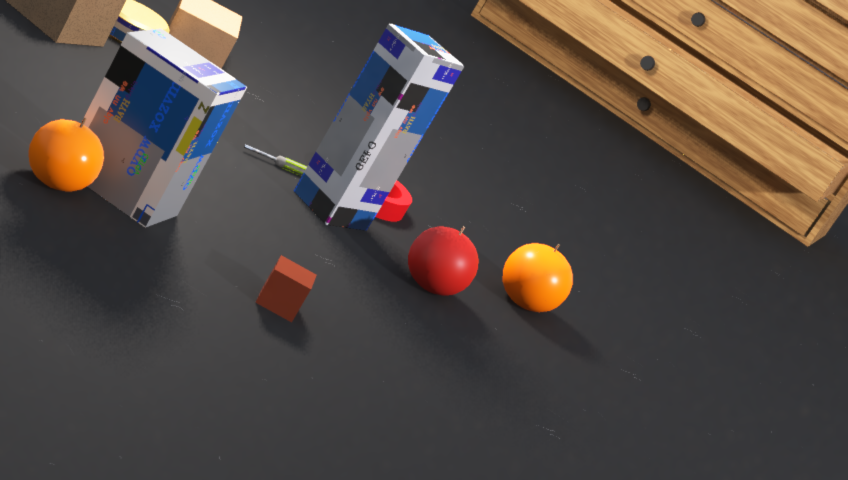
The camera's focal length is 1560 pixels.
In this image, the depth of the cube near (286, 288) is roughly 1.5 m.
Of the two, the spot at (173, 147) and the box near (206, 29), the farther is the box near (206, 29).
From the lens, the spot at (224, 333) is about 1.4 m away.
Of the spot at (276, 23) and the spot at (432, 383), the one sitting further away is the spot at (276, 23).
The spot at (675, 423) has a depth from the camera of 1.8 m.
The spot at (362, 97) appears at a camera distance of 1.7 m.
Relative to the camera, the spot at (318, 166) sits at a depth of 1.8 m.
